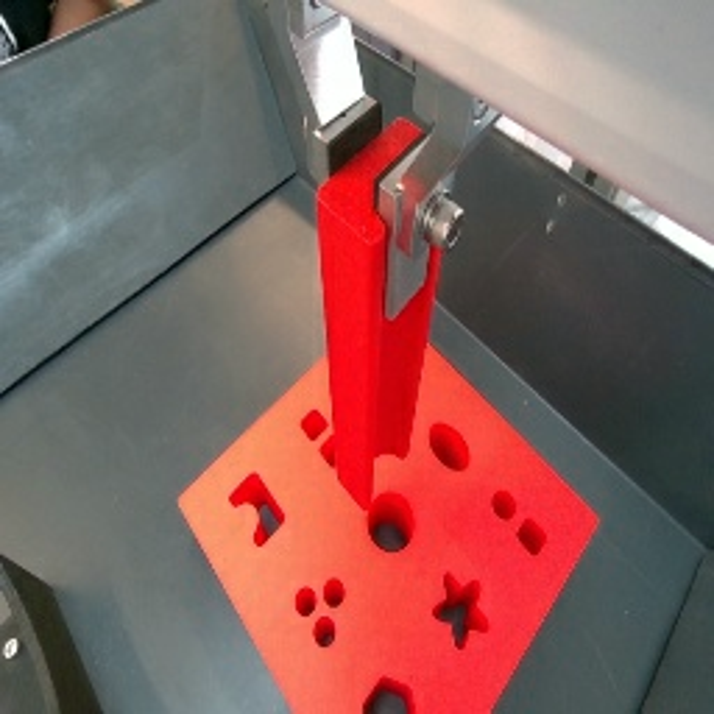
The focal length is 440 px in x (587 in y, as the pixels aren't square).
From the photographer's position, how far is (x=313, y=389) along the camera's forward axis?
37.9 centimetres

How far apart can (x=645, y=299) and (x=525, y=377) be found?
0.123 meters

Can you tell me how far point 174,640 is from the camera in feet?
1.101

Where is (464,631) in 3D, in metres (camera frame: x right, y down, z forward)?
(0.085, 0.152, 0.318)

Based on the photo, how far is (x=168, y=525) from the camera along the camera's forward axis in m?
0.376

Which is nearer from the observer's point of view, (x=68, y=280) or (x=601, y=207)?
(x=601, y=207)

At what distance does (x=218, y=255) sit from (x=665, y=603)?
50.8 centimetres

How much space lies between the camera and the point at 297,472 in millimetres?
344

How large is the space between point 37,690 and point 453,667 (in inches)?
11.77

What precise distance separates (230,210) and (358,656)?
0.416m

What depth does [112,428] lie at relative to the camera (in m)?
0.419

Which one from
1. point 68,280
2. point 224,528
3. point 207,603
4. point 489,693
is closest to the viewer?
point 489,693

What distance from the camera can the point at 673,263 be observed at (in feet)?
1.048

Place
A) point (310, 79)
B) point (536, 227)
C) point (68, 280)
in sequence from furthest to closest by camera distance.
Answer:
point (68, 280) > point (536, 227) > point (310, 79)

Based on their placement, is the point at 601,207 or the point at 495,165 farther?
the point at 495,165

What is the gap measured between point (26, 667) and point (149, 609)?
87 millimetres

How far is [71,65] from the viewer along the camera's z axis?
0.443 meters

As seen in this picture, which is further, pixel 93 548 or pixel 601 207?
pixel 93 548

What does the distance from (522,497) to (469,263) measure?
0.189 m

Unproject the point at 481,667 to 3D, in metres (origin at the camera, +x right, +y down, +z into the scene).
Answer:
(0.086, 0.152, 0.281)

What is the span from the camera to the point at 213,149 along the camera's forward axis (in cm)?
52.6

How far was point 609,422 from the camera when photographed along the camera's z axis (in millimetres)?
390

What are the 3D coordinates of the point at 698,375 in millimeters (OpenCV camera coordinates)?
(267, 11, 329)
